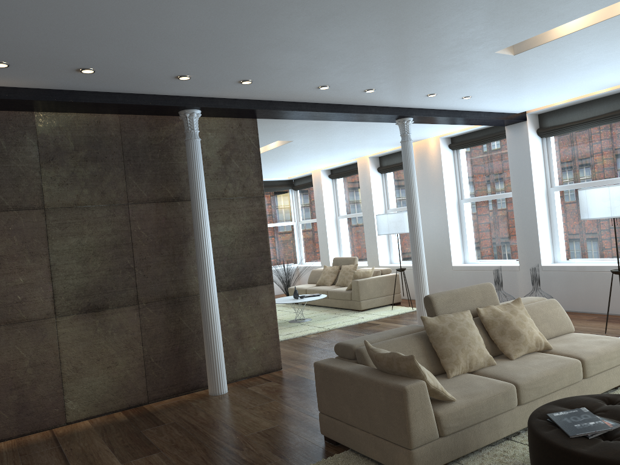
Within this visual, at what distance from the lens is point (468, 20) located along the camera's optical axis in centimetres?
401

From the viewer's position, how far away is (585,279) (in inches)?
299

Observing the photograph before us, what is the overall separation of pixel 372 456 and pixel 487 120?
225 inches

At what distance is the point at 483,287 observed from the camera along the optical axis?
4636mm

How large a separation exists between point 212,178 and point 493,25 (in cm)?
316

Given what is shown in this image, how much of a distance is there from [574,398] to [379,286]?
21.7ft

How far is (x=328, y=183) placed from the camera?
13.1 m

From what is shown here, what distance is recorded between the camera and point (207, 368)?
5.45 meters

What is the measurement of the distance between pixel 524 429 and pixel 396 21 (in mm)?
3035

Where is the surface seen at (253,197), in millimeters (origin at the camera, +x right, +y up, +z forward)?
(-636, 402, 6099)

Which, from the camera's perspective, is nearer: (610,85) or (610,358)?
(610,358)

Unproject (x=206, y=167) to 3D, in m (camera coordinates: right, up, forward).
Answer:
(-1.12, 0.70, 5.81)

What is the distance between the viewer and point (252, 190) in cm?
609

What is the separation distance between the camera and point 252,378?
595cm

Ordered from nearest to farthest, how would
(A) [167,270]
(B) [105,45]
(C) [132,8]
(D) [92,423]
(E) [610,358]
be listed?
(C) [132,8] < (B) [105,45] < (E) [610,358] < (D) [92,423] < (A) [167,270]

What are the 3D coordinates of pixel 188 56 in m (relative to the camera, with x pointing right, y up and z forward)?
(-0.94, 1.37, 4.17)

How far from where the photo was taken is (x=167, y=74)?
15.0ft

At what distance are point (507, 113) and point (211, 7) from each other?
579 cm

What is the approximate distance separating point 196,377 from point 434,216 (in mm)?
5838

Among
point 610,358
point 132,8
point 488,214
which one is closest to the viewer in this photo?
point 132,8

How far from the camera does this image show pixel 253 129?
6140mm

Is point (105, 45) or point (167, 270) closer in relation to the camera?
point (105, 45)

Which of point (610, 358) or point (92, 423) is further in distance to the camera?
point (92, 423)
